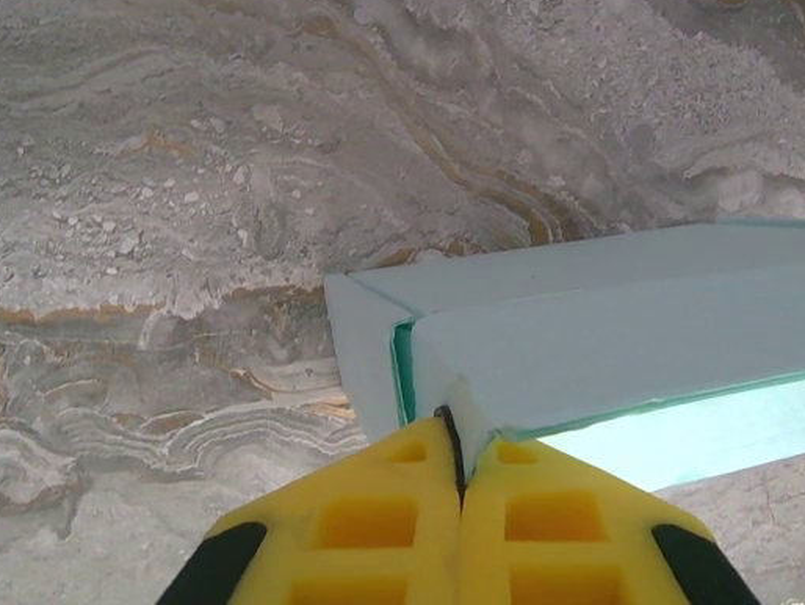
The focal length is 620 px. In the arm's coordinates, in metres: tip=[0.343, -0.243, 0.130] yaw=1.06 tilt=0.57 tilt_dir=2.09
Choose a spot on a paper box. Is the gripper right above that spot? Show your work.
Paper box: pixel (675, 323)
Going straight down, the gripper lands at: (385, 385)
Error right in the picture ≈ 0.043 m
Error up in the picture ≈ 0.018 m
Picture right, in the arm's axes = (cos(yaw), sin(yaw)) = (cos(1.06), sin(1.06)) = (0.489, 0.872)
Picture up, in the arm's axes = (-sin(yaw), cos(yaw)) = (-0.872, 0.489)
Move = error right · picture right + error up · picture up = 0.043 · (0.489, 0.872) + 0.018 · (-0.872, 0.489) = (0.005, 0.046) m
Target = tip + move = (0.343, -0.243) + (0.005, 0.046) = (0.348, -0.197) m
Distance to move = √(0.005² + 0.046²) = 0.046 m
Lined up (within 0.02 m)? 0.046 ≥ 0.02, so no
